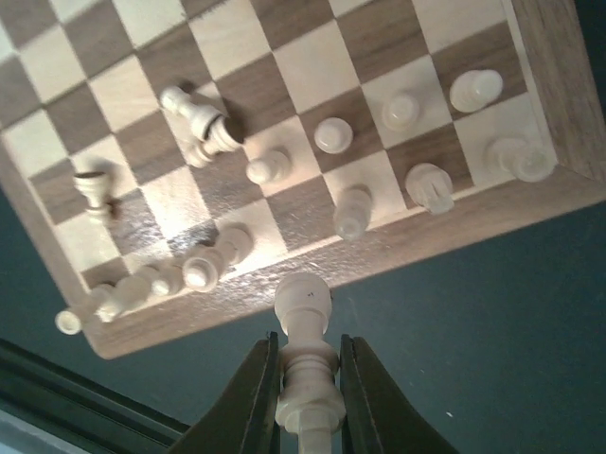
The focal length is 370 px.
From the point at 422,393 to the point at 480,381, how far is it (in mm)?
34

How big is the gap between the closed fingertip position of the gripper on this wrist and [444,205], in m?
0.07

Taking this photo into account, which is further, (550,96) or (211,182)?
(211,182)

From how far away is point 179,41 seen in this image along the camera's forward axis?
0.17 meters

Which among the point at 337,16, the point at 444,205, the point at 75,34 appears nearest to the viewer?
the point at 444,205

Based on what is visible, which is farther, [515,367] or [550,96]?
[515,367]

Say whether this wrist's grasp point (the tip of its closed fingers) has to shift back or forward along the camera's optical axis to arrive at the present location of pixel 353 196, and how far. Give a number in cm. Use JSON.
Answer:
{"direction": "forward", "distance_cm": 7.1}

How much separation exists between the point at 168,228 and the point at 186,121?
0.06 m

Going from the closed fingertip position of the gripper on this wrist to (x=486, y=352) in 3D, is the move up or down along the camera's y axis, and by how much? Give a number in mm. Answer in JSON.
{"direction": "down", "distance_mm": 37}

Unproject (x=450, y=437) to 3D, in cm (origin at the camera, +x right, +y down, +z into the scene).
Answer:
(9.2, 12.8, 22.4)

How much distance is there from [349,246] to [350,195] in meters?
0.03

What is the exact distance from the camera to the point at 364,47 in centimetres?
15.7

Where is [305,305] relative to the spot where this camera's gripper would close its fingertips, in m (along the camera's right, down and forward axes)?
(-0.001, -0.011, 0.012)

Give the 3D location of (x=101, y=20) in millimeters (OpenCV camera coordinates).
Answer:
(-94, -99, 175)

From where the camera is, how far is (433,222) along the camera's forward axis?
0.561 ft

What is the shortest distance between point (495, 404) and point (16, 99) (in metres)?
0.32

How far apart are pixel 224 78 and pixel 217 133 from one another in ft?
0.10

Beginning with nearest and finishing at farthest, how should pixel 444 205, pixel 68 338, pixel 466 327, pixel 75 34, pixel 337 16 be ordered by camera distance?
pixel 444 205 < pixel 337 16 < pixel 75 34 < pixel 466 327 < pixel 68 338

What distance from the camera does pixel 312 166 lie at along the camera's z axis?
17.4 centimetres

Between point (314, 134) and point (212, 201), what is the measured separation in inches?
2.46

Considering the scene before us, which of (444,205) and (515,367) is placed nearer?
(444,205)

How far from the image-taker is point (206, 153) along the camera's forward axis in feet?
0.58

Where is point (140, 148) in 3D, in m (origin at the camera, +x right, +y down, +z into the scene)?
(-0.081, -0.041, 0.188)

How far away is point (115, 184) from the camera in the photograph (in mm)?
196

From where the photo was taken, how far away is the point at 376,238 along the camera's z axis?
17.8 centimetres

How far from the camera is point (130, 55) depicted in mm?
177

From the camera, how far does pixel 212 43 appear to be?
168 mm
